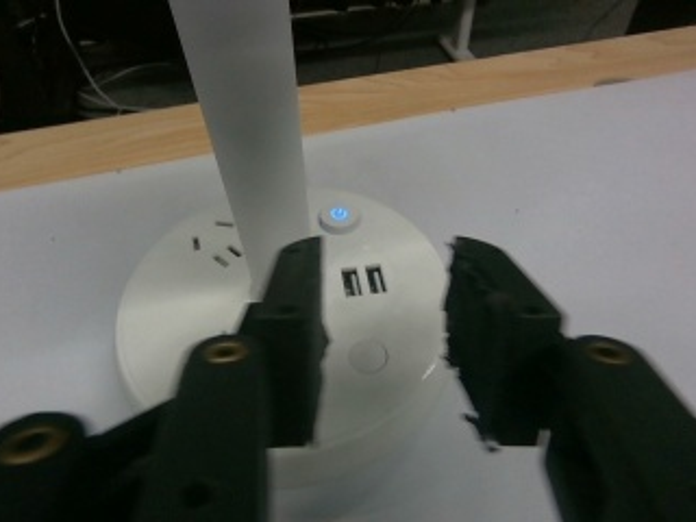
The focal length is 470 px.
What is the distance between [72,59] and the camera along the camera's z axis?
1454 millimetres

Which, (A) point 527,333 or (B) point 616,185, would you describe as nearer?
(A) point 527,333

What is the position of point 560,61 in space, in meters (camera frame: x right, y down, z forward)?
(0.163, -0.153, 0.363)

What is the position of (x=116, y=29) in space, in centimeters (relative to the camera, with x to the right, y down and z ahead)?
(-72.6, -72.6, 146.3)

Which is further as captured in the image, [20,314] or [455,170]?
[455,170]

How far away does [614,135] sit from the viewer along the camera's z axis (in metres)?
0.271

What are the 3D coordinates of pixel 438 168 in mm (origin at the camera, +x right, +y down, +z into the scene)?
(48, -50, 255)

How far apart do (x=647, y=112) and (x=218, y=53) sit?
28.9cm

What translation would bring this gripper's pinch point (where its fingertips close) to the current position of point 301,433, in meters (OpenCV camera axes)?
(-0.017, 0.022, -0.032)

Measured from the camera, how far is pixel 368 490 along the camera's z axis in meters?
0.148

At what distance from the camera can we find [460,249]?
0.103m

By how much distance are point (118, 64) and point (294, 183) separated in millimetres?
1710

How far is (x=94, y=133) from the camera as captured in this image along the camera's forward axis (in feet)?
1.060

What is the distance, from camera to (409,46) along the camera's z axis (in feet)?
5.242

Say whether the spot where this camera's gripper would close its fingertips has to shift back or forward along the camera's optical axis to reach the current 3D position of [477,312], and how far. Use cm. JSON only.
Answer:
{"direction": "back", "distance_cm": 2.5}

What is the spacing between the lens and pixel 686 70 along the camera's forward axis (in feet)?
1.151

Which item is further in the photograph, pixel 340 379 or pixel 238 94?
pixel 340 379

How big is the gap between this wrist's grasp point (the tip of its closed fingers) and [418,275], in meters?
0.058

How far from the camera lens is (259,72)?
0.097m

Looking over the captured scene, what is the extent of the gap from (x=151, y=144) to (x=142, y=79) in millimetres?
1470

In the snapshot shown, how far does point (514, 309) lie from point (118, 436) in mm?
63

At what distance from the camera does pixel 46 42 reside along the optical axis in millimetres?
1385

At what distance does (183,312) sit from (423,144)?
169 mm

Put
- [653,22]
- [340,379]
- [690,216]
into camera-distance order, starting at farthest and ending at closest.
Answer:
[653,22], [690,216], [340,379]

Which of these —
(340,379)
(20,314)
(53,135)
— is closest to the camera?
(340,379)

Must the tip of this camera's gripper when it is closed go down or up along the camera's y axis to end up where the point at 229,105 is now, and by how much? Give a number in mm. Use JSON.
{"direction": "up", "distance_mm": 41}

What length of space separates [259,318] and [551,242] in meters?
0.178
